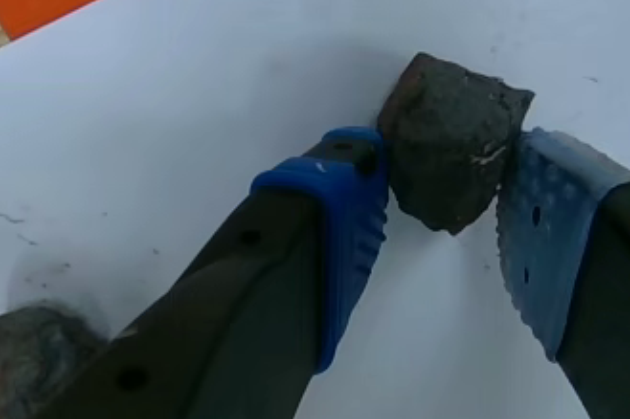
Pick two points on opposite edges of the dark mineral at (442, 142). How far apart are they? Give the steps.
Physical size ≈ 2.6 cm
Edge pixels: (416, 216), (468, 72)
Size in the image = √((468 - 416)² + (216 - 72)²) = 153 px
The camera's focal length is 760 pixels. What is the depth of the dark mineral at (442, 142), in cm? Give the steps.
Distance from the camera = focal length · physical size / size in the image = 760 · 2.6 / 153 = 12.9 cm
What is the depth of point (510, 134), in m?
0.12
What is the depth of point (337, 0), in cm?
11.0
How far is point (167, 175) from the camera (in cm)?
11.7
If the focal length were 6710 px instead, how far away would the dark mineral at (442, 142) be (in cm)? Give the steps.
Distance from the camera = focal length · physical size / size in the image = 6710 · 2.6 / 153 = 114.0 cm
